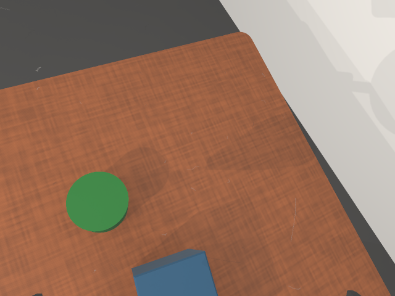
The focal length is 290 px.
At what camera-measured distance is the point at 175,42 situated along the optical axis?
247 mm

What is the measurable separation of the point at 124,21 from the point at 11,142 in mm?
130

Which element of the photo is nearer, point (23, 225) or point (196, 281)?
point (196, 281)

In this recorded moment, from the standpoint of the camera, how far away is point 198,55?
0.248m

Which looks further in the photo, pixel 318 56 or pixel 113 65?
pixel 318 56

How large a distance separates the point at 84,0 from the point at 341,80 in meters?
0.531

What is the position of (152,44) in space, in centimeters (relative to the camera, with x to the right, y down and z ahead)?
(-3.8, -8.7, 24.1)

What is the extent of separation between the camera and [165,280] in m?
0.146

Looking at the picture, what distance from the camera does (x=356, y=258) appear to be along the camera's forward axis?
0.739 feet

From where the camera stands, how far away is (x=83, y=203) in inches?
6.44

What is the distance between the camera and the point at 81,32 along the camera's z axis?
229 millimetres

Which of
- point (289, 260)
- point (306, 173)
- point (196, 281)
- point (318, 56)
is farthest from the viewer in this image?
point (318, 56)

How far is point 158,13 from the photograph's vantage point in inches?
9.91

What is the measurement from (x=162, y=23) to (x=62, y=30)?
8.1 cm

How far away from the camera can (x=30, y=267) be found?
0.173m

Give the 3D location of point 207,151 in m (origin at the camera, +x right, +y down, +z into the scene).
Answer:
(0.008, 0.003, 0.223)

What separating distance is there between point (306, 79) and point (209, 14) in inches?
18.78
